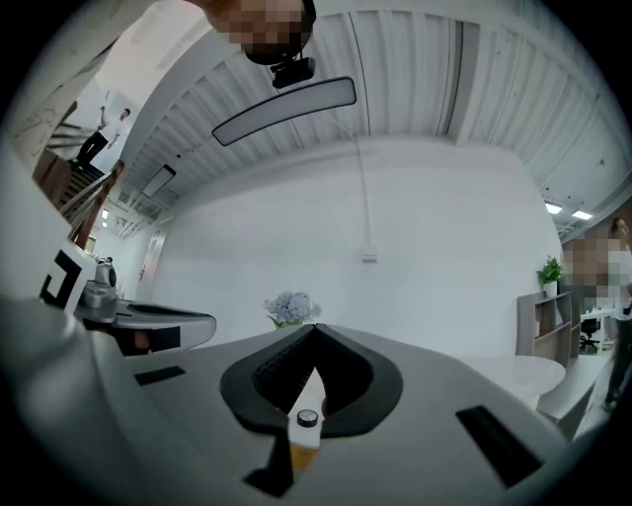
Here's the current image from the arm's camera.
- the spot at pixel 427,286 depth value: 27.9 in.
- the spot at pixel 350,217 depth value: 39.3 in.
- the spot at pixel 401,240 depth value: 33.1 in.
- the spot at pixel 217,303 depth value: 42.7 in.
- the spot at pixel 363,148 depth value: 47.8 in.
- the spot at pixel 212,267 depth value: 48.9 in.
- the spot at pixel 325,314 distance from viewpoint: 32.6 in.
